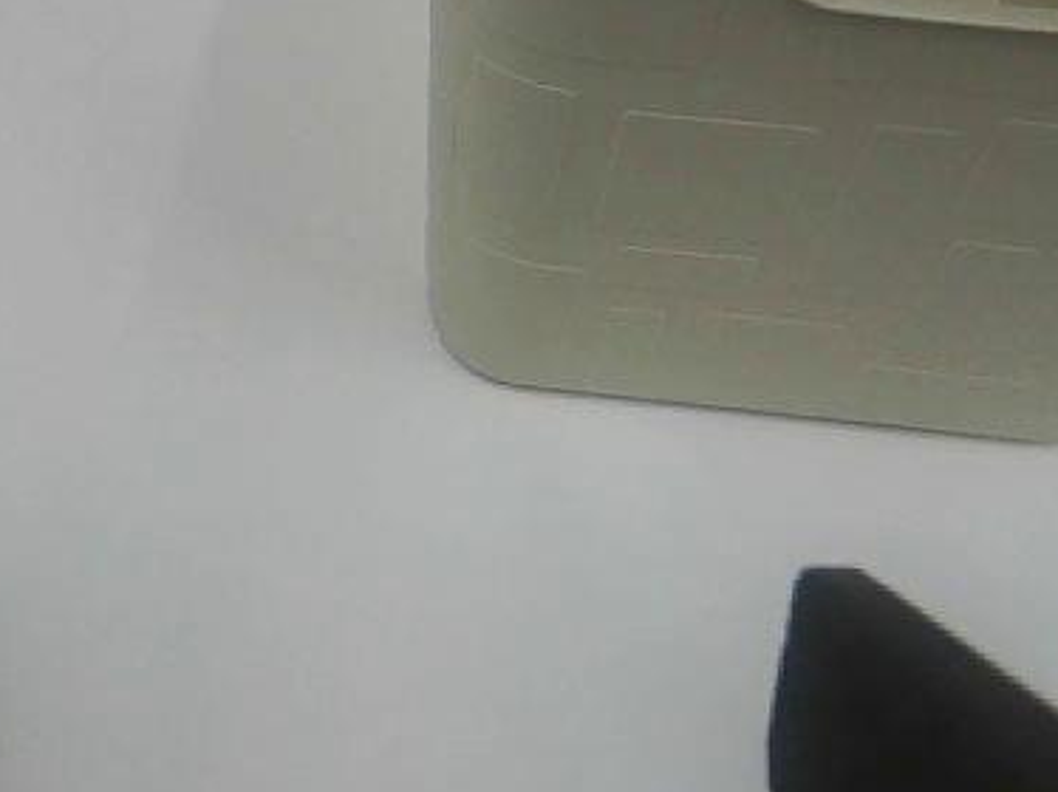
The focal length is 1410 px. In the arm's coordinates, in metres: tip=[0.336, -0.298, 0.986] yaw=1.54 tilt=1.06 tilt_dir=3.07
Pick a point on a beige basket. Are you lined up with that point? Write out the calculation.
Beige basket: at (833, 239)
Spot straight below the gripper: below the image
Gap right in the image ≈ 0.127 m
Gap up in the image ≈ 0.183 m
Image right, in the arm's axes = (cos(yaw), sin(yaw)) = (cos(1.54), sin(1.54)) = (0.031, 1.000)
Image up, in the arm's axes = (-sin(yaw), cos(yaw)) = (-1.000, 0.031)
Move = gap right × image right + gap up × image up = 0.127 × (0.031, 1.000) + 0.183 × (-1.000, 0.031) = (-0.179, 0.133) m
Target = tip + move = (0.336, -0.298) + (-0.179, 0.133) = (0.157, -0.165) m
Distance to move = √((-0.179)² + 0.133²) = 0.223 m
Lined up (within 0.02 m)? 0.223 ≥ 0.02, so no
